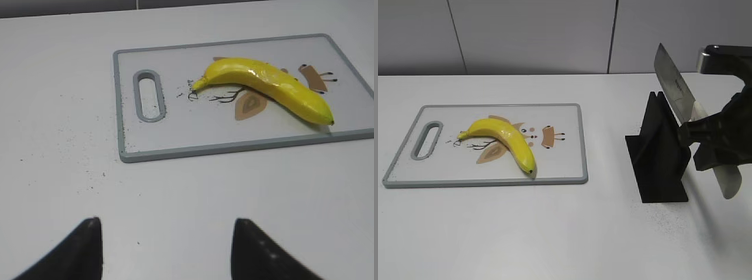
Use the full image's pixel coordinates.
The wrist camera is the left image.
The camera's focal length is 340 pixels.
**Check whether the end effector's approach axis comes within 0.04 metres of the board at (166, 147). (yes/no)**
no

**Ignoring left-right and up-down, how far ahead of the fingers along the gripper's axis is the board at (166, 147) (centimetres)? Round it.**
30 centimetres

